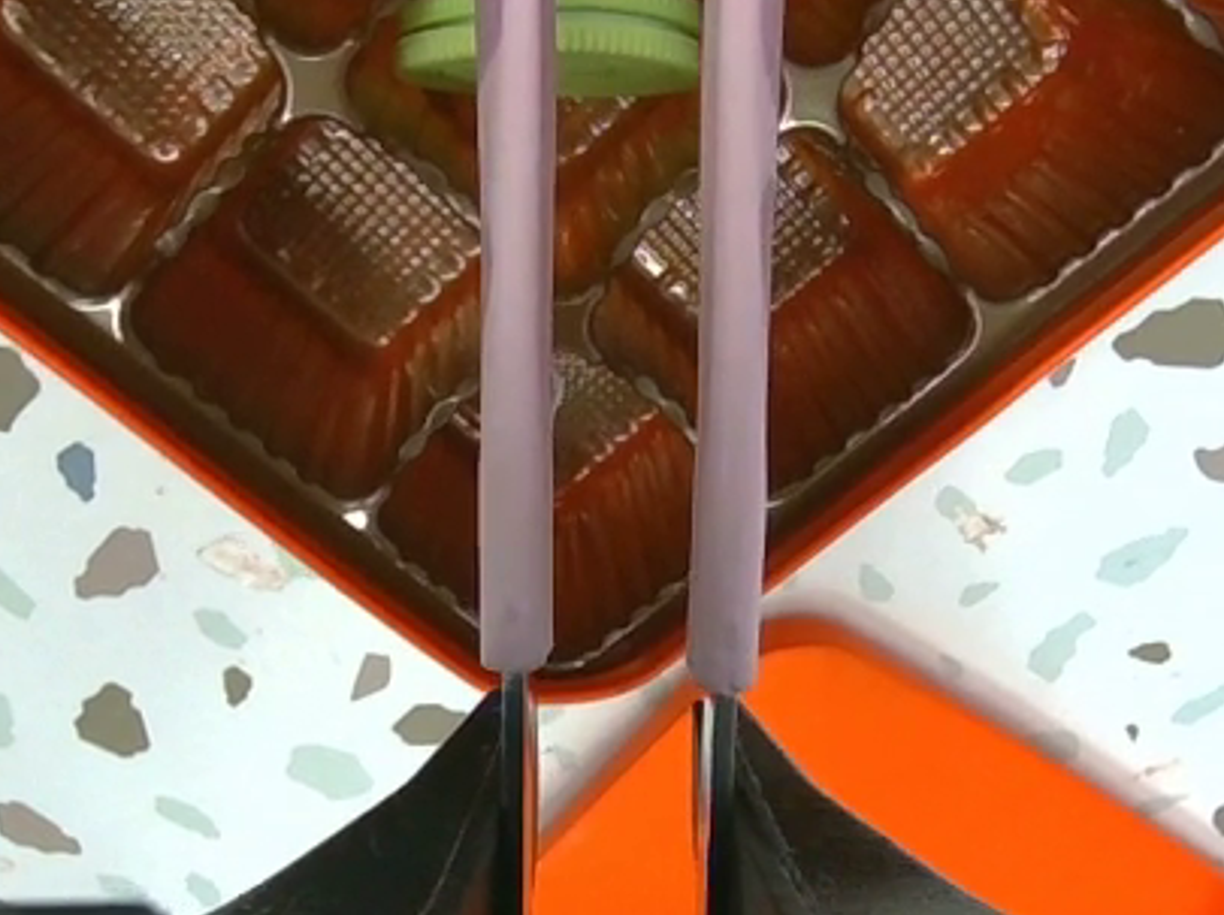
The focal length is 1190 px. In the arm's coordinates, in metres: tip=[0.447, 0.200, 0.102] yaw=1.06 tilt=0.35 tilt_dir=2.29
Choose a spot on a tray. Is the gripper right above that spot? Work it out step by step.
Tray: at (80, 64)
Spot straight below the gripper: (564, 440)
Gap right in the image ≈ -0.072 m
Gap up in the image ≈ 0.065 m
Image right, in the arm's axes = (cos(yaw), sin(yaw)) = (cos(1.06), sin(1.06)) = (0.489, 0.872)
Image up, in the arm's axes = (-sin(yaw), cos(yaw)) = (-0.872, 0.489)
Move = gap right × image right + gap up × image up = -0.072 × (0.489, 0.872) + 0.065 × (-0.872, 0.489) = (-0.092, -0.031) m
Goal = tip + move = (0.447, 0.200) + (-0.092, -0.031) = (0.355, 0.169) m
Length of the move = √((-0.092)² + (-0.031)²) = 0.097 m
Lined up (within 0.02 m)? 0.097 ≥ 0.02, so no
